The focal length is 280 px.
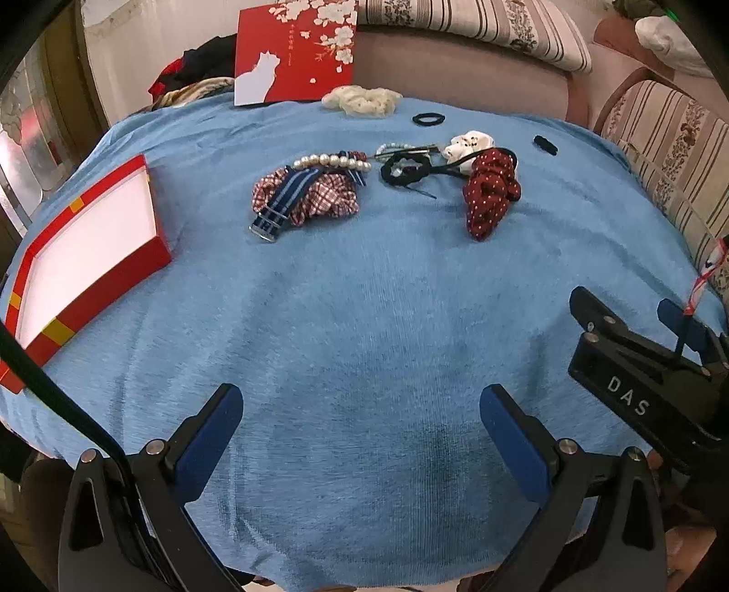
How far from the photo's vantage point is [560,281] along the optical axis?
0.190 m

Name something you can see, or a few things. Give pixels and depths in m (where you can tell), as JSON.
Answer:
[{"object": "plaid scrunchie", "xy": [326, 197], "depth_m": 0.202}, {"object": "red lid", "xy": [296, 49]}, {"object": "white scrunchie", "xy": [469, 142], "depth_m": 0.262}, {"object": "red dotted scrunchie", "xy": [490, 195], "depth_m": 0.187}, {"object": "striped watch strap", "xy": [285, 205], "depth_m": 0.197}, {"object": "open red box", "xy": [98, 278]}]

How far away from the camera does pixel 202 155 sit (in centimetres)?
29.7

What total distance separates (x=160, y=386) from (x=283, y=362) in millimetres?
84

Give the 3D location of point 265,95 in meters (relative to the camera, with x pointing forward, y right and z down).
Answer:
(0.408, -0.188, -0.405)

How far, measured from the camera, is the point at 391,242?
8.26 inches

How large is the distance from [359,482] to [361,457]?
0.014 metres

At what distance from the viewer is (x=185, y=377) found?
14.0 centimetres

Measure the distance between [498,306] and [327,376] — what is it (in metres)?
0.121

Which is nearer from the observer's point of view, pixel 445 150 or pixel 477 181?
pixel 477 181

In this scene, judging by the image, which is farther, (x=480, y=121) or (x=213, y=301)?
(x=480, y=121)

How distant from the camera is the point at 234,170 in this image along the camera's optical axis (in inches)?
10.57

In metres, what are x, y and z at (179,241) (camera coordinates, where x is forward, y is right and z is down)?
(0.208, -0.164, -0.056)

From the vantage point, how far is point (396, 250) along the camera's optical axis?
204 millimetres

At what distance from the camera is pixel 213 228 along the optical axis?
0.216m

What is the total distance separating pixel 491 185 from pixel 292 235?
16.0 centimetres

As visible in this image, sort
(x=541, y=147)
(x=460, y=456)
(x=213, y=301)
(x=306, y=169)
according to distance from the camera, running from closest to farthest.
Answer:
1. (x=460, y=456)
2. (x=213, y=301)
3. (x=306, y=169)
4. (x=541, y=147)

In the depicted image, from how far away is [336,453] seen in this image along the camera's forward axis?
4.95 inches
